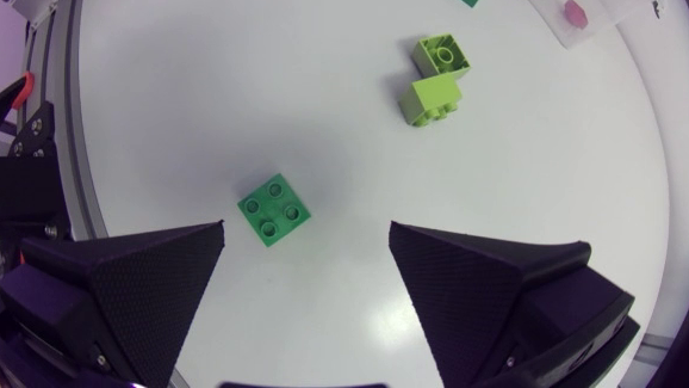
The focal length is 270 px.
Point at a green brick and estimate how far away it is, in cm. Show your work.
Position in the image: (274, 210)
Endpoints: (258, 189), (290, 232)
Size in the image = √((290 - 258)² + (232 - 189)²) = 54 px
Actual size ≈ 3.1 cm
Distance = focal length · actual size / size in the image = 270 · 3.1 / 54 = 15.5 cm
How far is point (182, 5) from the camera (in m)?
0.205
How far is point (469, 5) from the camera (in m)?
0.201
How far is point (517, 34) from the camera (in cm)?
19.6
